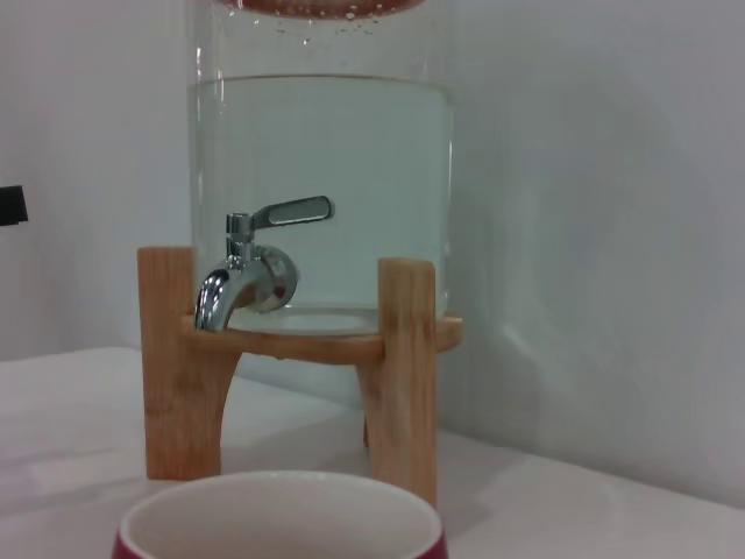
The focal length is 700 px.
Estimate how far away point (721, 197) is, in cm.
41.4
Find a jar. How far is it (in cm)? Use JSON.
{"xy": [319, 99], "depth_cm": 35.7}
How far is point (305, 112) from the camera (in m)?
0.36
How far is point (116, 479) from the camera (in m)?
0.44
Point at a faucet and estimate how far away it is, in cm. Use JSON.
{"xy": [257, 276], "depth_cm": 34.3}
